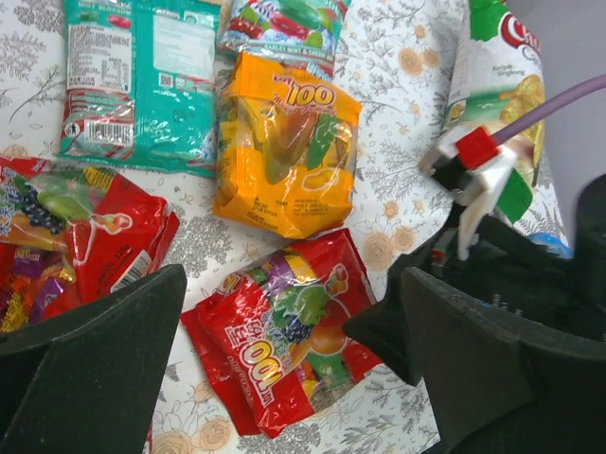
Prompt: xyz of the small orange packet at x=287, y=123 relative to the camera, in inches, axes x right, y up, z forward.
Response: (-0.3, 3.9, 13.5)

